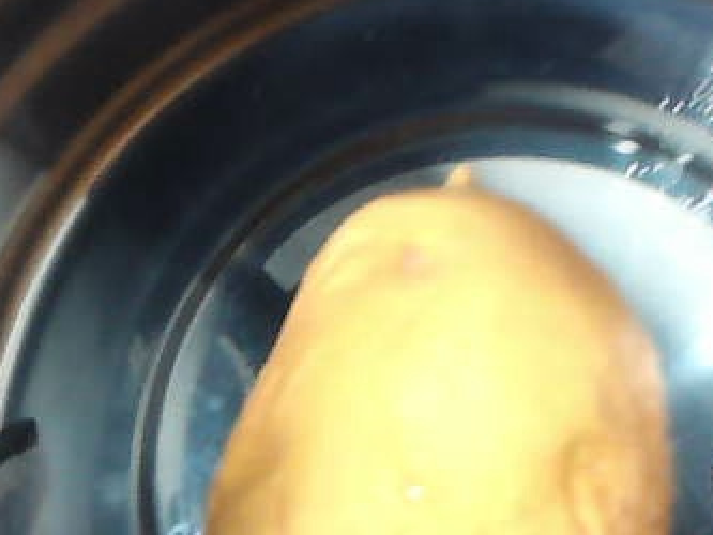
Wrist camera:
### In terms of distance from the camera, does the golden-brown potato @ <435, 394> exceed the spot at pixel <138, 217>? Return a boolean.
false

### The spot at pixel <457, 343> — depth?
approximately 4.5in

### Please tell me the depth of the spot at pixel <495, 431> as seen from the camera.
approximately 4.3in

### How far into the scene is the spot at pixel <386, 478>, counting from the camera?
approximately 4.3in

### From where this photo was taken, how far away is the spot at pixel <540, 420>?
approximately 4.3in

### I'm wondering how far the spot at pixel <138, 217> is from the spot at pixel <457, 343>.
approximately 3.4in

### What depth would a depth sensor at the camera report for the spot at pixel <405, 508>?
approximately 4.2in

